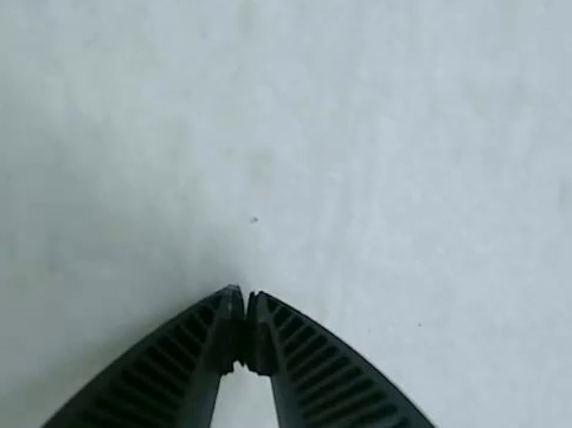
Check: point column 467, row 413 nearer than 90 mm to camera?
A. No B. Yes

A

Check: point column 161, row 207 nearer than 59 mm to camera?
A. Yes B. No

B

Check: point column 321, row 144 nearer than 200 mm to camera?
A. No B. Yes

B

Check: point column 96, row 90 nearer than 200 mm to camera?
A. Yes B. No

A

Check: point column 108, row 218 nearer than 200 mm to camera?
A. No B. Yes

B

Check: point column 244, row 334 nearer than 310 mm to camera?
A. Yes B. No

A

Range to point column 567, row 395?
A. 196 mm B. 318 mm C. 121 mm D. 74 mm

A

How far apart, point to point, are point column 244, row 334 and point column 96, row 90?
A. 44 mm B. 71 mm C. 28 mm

B

